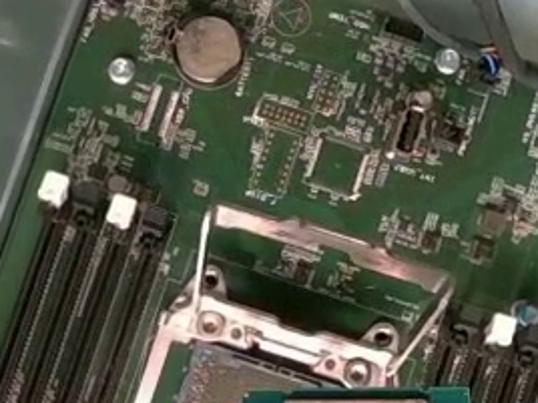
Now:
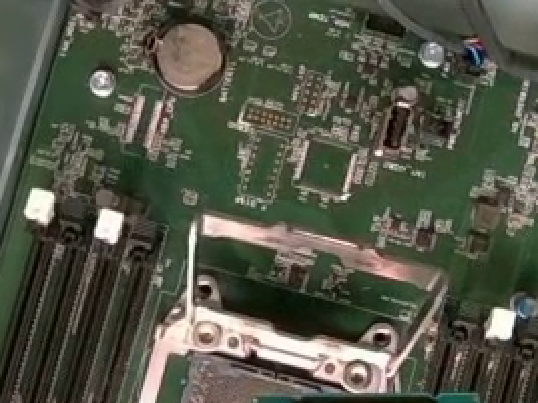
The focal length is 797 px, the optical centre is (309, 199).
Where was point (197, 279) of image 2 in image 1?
[205, 269]
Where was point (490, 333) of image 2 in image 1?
[491, 339]
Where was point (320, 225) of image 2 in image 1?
[329, 223]
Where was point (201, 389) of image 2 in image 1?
[202, 378]
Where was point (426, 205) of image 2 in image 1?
[434, 209]
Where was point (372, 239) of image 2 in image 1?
[380, 239]
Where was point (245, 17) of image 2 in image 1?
[266, 13]
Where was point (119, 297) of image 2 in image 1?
[126, 283]
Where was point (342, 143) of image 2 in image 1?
[354, 143]
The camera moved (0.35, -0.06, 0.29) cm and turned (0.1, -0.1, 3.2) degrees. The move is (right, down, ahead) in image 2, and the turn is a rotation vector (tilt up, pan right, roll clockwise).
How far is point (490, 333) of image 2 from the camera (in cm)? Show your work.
Same point in image 1: (491, 339)
Lens distortion: small
Corrected for the turn = (491, 339) rotated by (-0.1, 0.1, -3.2) degrees = (500, 330)
Shift in x = 500 − 490 = 10 px
Pixels from centre = 500 − 309 = 191 px
Depth = (focal length × move right − pixels from centre × move ahead) ÷ shift = (797 × 0.35 − 191 × 0.29) ÷ 10 = (278.95 − 55.39) ÷ 10 = 223.56 ÷ 10 = 22.4 cm
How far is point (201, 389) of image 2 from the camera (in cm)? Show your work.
Same point in image 1: (202, 378)
Lens distortion: small
Corrected for the turn = (202, 378) rotated by (-0.1, 0.1, -3.2) degrees = (214, 385)
Shift in x = 214 − 201 = 13 px
Pixels from centre = 214 − 309 = -95 px
Depth = (focal length × move right − pixels from centre × move ahead) ÷ shift = (797 × 0.35 − (-95) × 0.29) ÷ 13 = (278.95 − (-27.55)) ÷ 13 = 306.5 ÷ 13 = 23.6 cm
